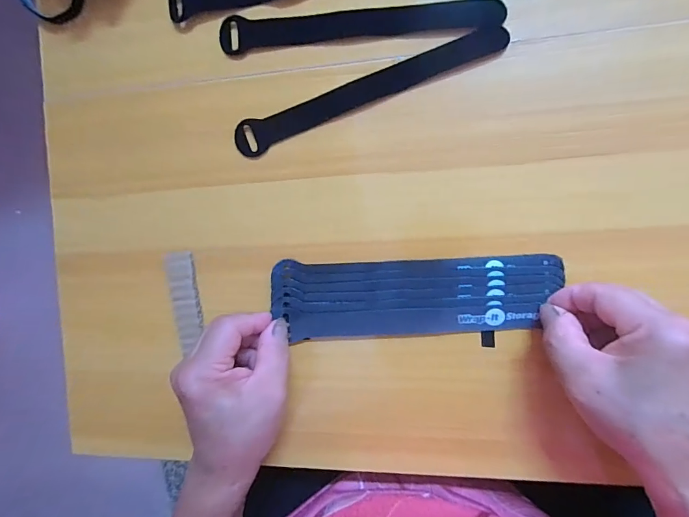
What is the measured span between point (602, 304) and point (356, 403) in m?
0.18

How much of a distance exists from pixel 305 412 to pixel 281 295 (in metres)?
0.09

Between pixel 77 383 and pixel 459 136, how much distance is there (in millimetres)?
372

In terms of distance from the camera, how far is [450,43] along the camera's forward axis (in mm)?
274

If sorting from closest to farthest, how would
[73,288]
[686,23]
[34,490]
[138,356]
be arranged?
[686,23] → [73,288] → [138,356] → [34,490]

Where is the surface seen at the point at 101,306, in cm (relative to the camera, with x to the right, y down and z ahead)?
(-21.8, 4.3, 36.2)

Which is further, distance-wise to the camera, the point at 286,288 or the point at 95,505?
the point at 95,505

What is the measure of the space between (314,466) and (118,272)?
0.785ft

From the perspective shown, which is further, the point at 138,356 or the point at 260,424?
the point at 138,356

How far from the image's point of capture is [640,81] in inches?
10.36

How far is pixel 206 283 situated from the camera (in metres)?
0.35

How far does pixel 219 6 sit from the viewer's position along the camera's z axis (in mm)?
297

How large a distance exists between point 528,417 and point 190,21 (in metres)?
0.38

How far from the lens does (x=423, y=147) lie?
0.938 feet

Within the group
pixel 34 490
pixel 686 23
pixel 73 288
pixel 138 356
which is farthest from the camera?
pixel 34 490

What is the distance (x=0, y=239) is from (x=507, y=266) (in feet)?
4.52

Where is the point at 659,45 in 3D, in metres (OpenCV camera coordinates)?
(0.200, -0.135, 0.258)

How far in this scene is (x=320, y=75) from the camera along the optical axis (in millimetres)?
292

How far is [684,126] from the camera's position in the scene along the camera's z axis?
0.858ft

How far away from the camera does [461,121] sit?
278mm

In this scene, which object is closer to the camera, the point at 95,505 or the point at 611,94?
the point at 611,94

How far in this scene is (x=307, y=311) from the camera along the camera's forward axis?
295 millimetres

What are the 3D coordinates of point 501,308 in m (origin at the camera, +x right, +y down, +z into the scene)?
(0.106, 0.034, 0.274)
